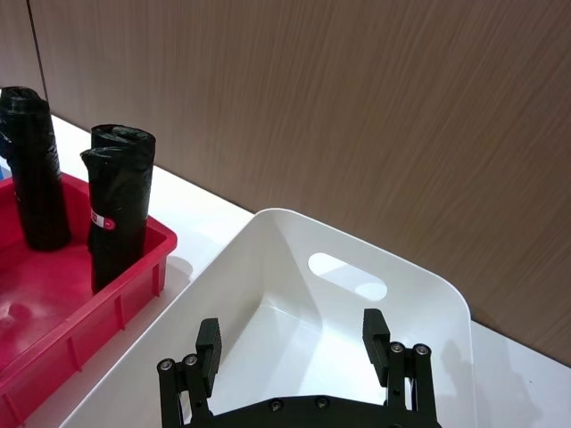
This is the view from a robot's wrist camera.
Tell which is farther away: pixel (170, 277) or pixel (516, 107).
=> It would be pixel (170, 277).
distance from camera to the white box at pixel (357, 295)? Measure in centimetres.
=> About 34 centimeters.
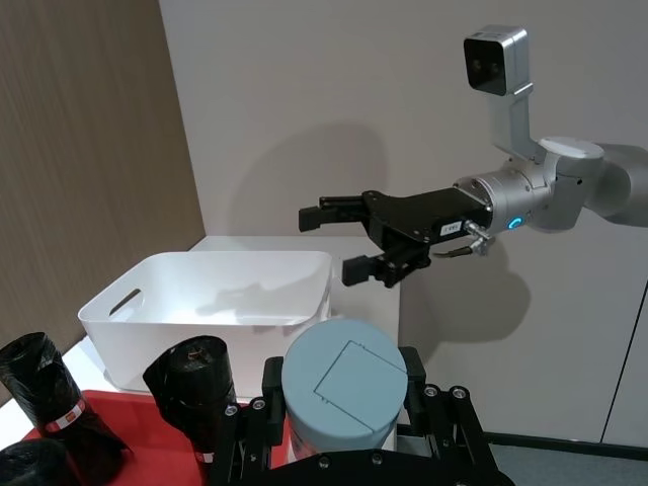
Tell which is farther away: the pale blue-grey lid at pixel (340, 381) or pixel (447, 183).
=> It would be pixel (447, 183).
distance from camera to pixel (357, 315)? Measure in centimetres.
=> About 65 centimeters.
